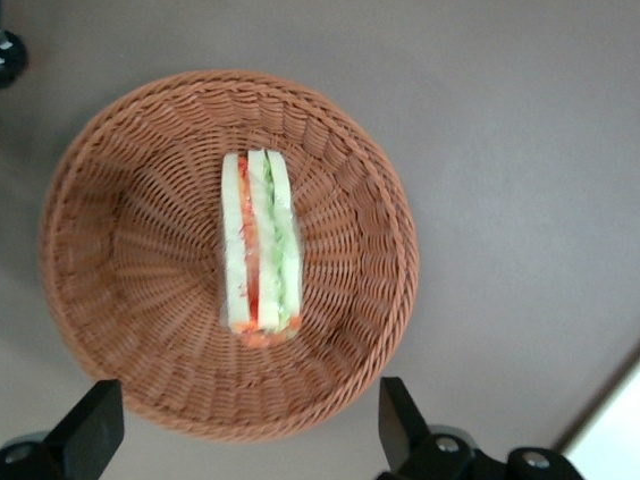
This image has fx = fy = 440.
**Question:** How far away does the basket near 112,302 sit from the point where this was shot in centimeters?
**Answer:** 36.6 centimeters

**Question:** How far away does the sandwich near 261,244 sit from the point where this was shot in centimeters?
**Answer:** 30.2 centimeters

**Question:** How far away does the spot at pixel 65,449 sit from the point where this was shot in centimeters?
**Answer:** 10.8 centimeters

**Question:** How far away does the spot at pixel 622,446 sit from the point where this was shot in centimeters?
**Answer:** 41.2 centimeters

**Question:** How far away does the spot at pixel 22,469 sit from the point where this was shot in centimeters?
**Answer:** 9.6 centimeters

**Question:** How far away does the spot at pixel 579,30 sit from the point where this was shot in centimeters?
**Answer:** 35.6 centimeters

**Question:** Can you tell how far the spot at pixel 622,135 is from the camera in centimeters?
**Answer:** 37.0 centimeters

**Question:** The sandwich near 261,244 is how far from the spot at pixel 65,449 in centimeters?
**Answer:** 20.2 centimeters

